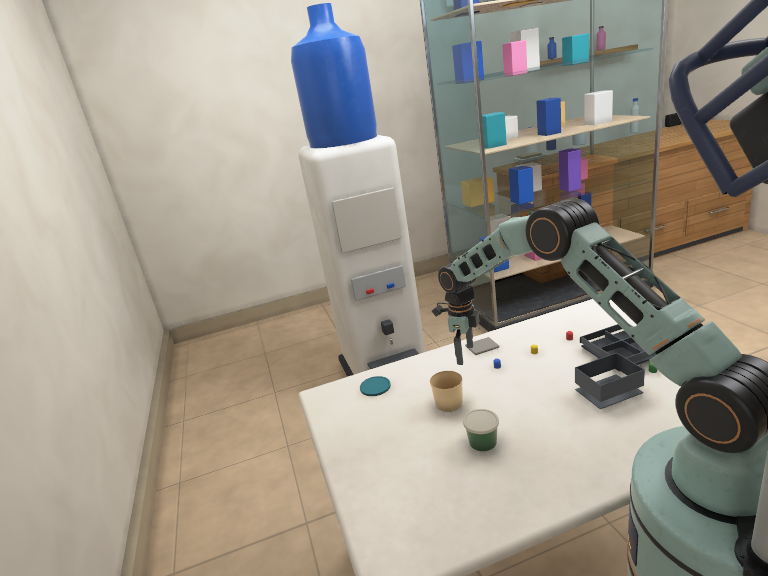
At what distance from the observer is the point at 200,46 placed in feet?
11.369

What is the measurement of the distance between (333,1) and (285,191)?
140.1 cm

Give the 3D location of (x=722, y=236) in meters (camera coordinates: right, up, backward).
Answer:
(2.845, 0.433, -4.260)

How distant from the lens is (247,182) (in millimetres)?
3853

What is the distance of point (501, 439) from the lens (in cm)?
137.8

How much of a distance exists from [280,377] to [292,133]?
183.3 centimetres

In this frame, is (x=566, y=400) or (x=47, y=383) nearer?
(x=566, y=400)

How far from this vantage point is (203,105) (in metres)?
3.588

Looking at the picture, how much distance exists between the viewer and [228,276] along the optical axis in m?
4.042

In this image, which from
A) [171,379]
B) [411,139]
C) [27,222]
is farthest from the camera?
[411,139]

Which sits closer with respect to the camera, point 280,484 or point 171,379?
point 280,484

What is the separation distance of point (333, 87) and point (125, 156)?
1928 millimetres

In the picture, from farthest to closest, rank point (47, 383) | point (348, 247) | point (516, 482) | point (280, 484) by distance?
point (348, 247) → point (280, 484) → point (47, 383) → point (516, 482)

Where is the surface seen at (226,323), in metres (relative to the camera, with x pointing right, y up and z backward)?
(-1.281, -0.289, -4.122)

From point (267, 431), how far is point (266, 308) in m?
1.547

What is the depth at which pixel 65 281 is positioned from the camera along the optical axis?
221.4cm

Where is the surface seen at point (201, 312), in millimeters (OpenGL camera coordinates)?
(-1464, -197, -4067)

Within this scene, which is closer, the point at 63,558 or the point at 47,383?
the point at 63,558

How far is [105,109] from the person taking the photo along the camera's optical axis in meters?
3.410

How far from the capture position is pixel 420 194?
4333 millimetres

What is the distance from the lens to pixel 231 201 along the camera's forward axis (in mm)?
3861

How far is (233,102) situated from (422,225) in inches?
71.04

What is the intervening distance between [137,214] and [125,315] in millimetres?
992
